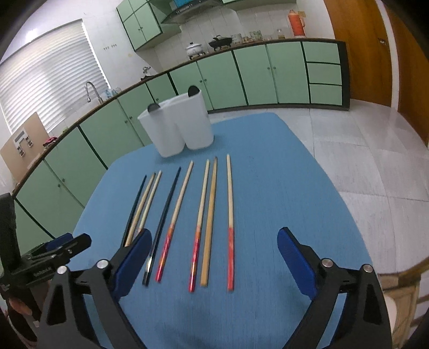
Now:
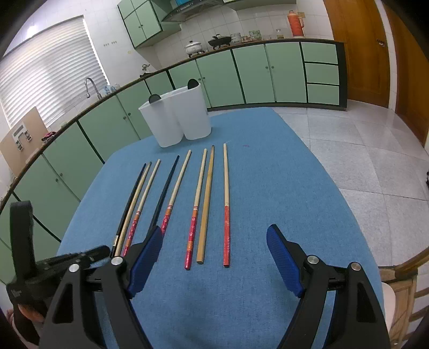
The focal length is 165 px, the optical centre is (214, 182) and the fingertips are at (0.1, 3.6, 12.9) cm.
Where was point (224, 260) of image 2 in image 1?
[228, 284]
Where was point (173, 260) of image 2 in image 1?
[177, 282]
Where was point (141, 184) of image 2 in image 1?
[143, 198]
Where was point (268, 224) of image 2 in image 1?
[274, 237]
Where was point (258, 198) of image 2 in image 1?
[262, 213]
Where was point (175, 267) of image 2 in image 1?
[180, 289]
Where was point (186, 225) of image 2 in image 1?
[189, 247]
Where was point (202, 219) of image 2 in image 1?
[205, 240]
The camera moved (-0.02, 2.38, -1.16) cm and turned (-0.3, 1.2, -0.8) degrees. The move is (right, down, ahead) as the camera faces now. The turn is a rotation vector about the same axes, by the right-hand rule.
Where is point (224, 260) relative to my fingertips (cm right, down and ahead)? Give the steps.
In image 1: (228, 284)
Lens distortion: too large to triangulate
Estimated depth ~ 16.2 cm
Right of the camera ~ 1.0 cm
Down from the camera ~ 8.3 cm
From the fingertips = (right, down, depth) - fingertips = (1.0, 8.3, 16.2) - (0.1, 3.6, 12.9) = (0.9, 4.7, 3.3) cm
Between the fingers? no
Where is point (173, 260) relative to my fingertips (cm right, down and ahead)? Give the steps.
In image 1: (177, 282)
Lens distortion: too large to triangulate
Estimated depth ~ 18.0 cm
Right of the camera ~ -5.0 cm
Down from the camera ~ 9.5 cm
From the fingertips = (right, down, depth) - fingertips = (-5.0, 9.5, 18.0) - (0.1, 3.6, 12.9) = (-5.1, 5.9, 5.1) cm
Between the fingers? no
